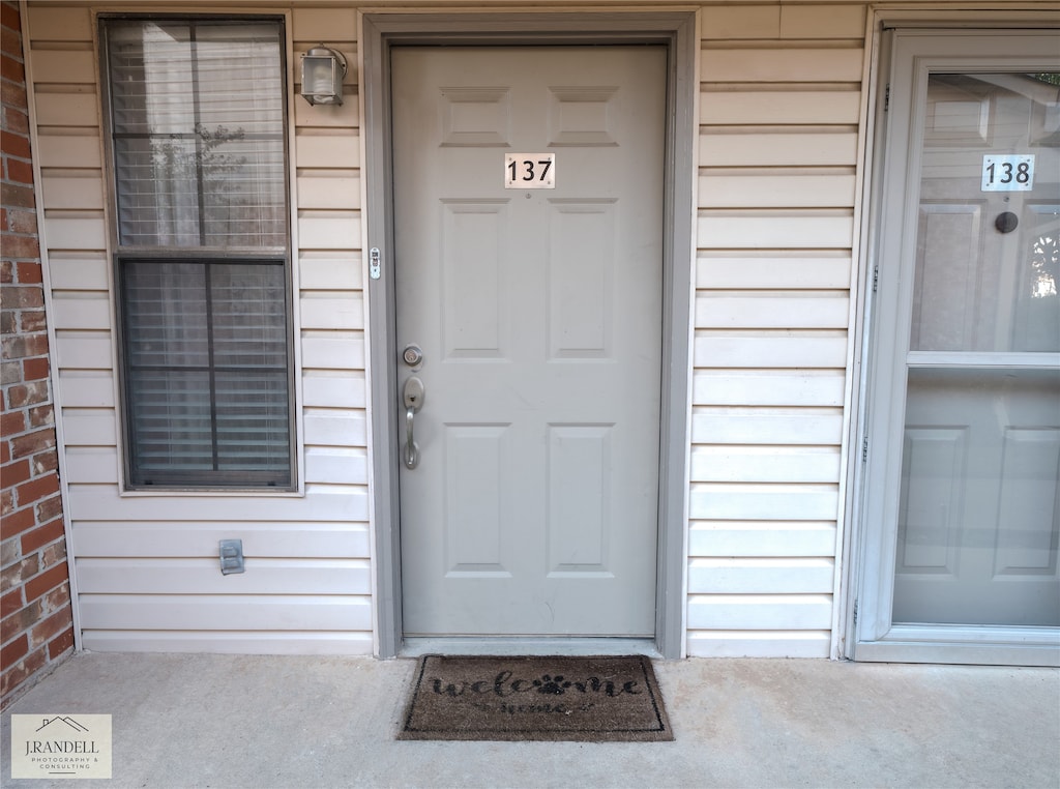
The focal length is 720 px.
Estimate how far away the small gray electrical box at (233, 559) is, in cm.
248.6
